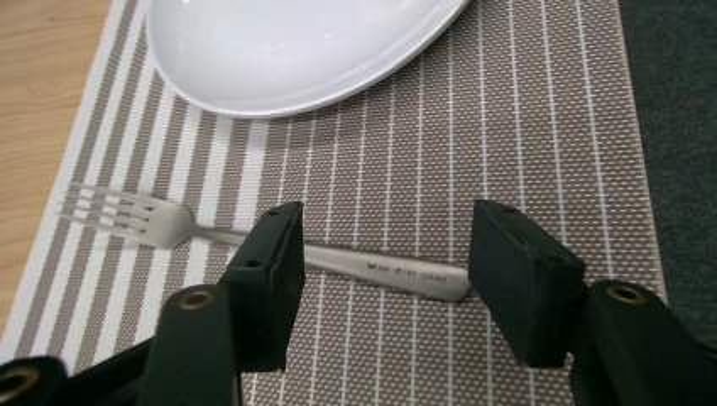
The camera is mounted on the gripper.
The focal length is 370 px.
Operator: Give me the depth of the steel fork located at [159, 225].
Robot: 0.186 m
Operator: Who is nearer to the camera, the white plate located at [296, 43] or the striped placemat located at [541, 126]?
Robot: the striped placemat
Operator: Camera-to-pixel [191, 347] range?
Robot: 0.055 m
Operator: Estimate depth: pixel [168, 318].
Robot: 0.061 m
